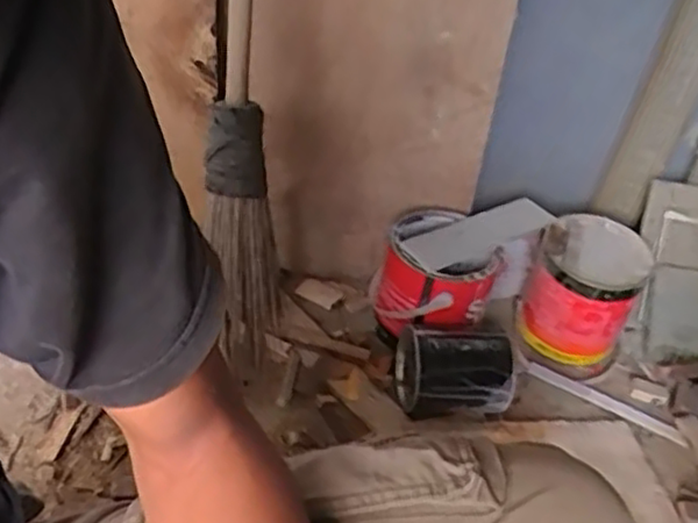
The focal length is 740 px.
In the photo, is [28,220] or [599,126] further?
[599,126]

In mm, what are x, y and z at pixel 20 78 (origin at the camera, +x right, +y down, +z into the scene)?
(-92, -51, 208)

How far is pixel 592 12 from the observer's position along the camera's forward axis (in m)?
0.985

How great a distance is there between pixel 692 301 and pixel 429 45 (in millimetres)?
529

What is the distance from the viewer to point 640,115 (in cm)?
101.5

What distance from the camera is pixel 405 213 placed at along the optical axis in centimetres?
105.3

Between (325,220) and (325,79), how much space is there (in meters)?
0.220

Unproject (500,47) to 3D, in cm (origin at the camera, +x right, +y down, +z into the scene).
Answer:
(19.0, -26.8, 92.7)

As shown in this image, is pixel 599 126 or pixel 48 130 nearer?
pixel 48 130

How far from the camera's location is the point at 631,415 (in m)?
0.990

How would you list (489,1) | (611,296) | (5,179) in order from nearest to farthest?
1. (5,179)
2. (489,1)
3. (611,296)

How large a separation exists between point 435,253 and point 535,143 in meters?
0.295

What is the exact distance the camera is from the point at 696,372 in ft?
3.445

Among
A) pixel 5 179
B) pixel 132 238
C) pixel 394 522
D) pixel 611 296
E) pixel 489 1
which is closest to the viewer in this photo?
pixel 5 179

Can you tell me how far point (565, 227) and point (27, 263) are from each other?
897 mm

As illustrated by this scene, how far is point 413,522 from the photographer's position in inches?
15.88

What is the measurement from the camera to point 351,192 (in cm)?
107.4

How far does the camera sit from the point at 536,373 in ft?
3.338

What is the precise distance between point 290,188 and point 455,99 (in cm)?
27.0

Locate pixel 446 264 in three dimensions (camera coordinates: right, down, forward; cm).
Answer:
(13.5, 0.4, 103.2)

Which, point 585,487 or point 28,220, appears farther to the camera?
point 585,487

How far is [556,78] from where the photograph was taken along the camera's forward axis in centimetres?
111.7

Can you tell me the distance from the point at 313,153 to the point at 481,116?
0.244m
